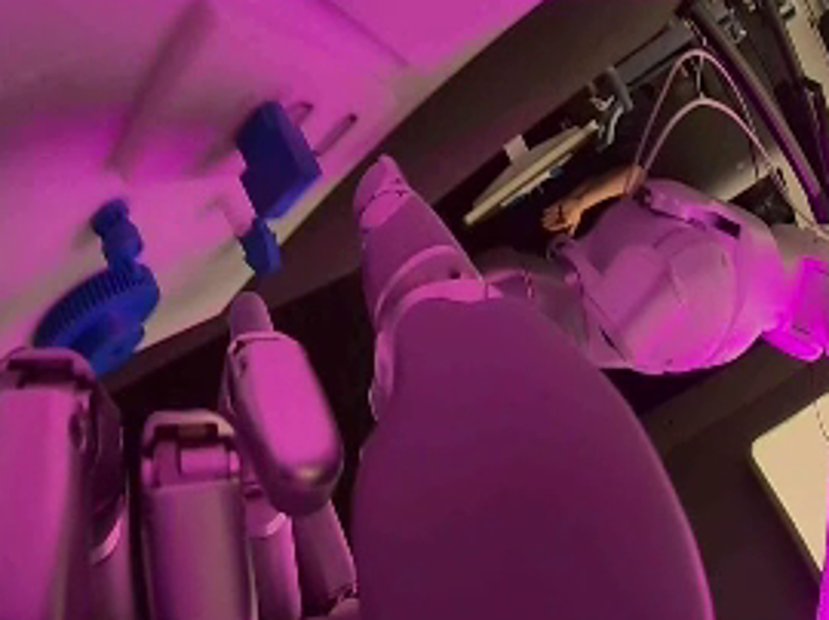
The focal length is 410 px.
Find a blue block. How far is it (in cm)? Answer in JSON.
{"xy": [277, 158], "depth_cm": 11.4}
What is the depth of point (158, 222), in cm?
15.0
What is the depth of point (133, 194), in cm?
12.2
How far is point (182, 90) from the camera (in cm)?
8.9
